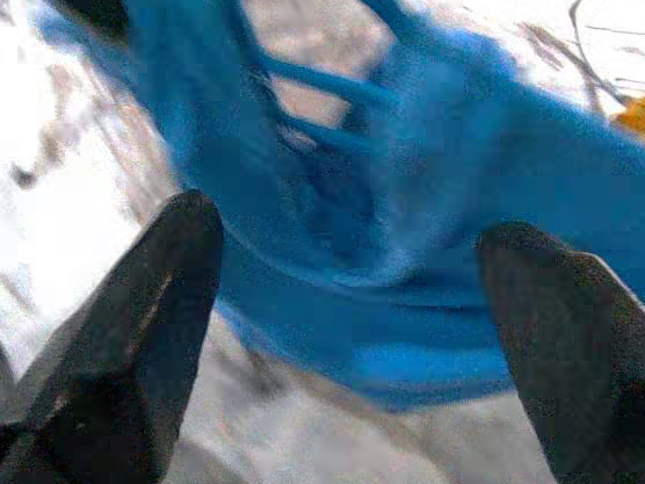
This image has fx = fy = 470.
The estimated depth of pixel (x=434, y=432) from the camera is 83.2 cm.
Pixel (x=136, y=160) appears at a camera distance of 96.3 cm.
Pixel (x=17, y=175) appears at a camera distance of 89.2 cm.
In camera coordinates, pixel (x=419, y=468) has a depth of 79.8 cm.
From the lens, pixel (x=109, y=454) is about 6.2 cm away.
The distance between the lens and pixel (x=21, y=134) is 93.8 cm.
